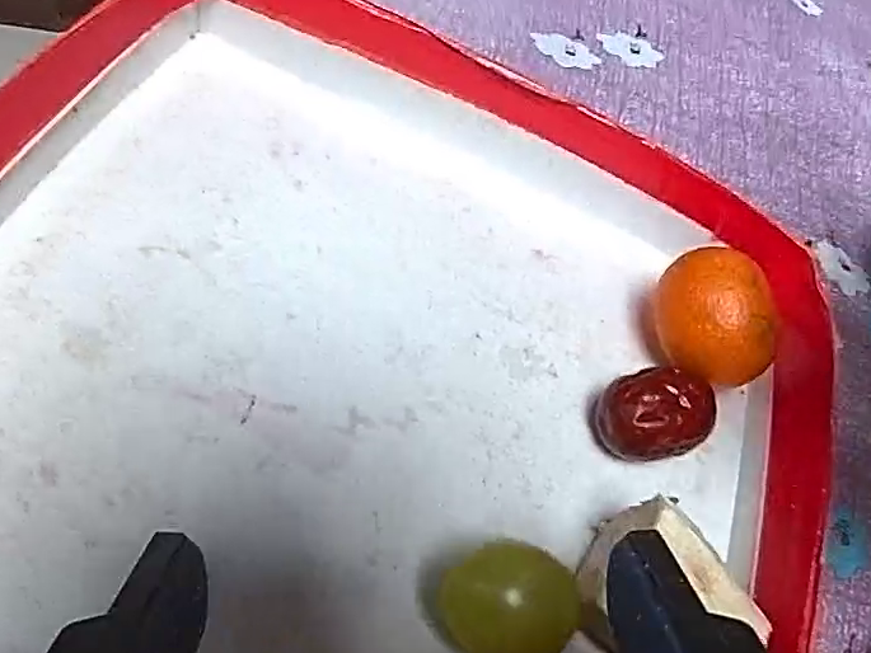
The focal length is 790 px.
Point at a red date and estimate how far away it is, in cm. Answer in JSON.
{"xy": [654, 412], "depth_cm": 16.7}
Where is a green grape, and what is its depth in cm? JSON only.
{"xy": [509, 601], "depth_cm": 13.4}
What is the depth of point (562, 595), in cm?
13.7
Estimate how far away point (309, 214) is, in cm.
19.2
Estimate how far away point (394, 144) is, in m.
0.21
